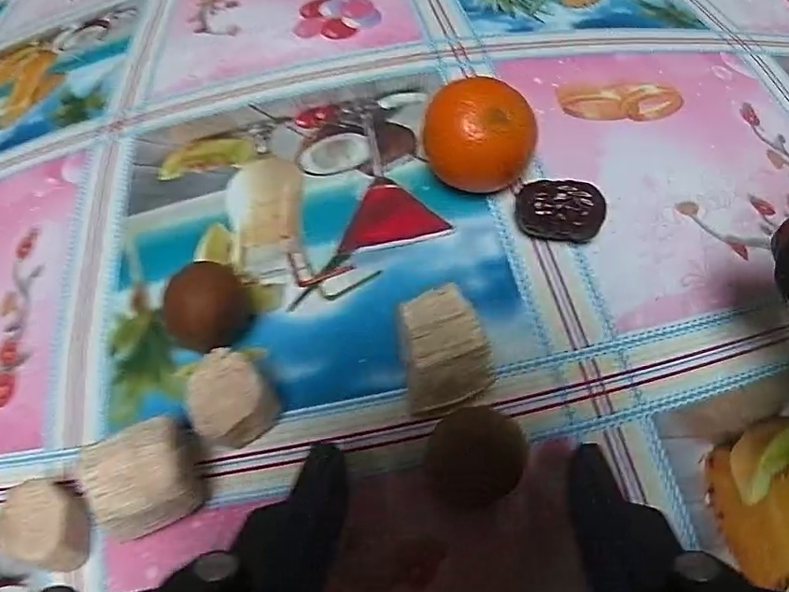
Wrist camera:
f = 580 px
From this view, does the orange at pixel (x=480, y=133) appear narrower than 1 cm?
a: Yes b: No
b
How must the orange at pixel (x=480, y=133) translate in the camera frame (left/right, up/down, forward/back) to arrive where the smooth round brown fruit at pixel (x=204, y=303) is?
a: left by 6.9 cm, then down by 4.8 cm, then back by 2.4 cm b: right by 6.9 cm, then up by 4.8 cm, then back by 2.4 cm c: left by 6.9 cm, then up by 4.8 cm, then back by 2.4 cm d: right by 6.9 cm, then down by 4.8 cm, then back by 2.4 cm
a
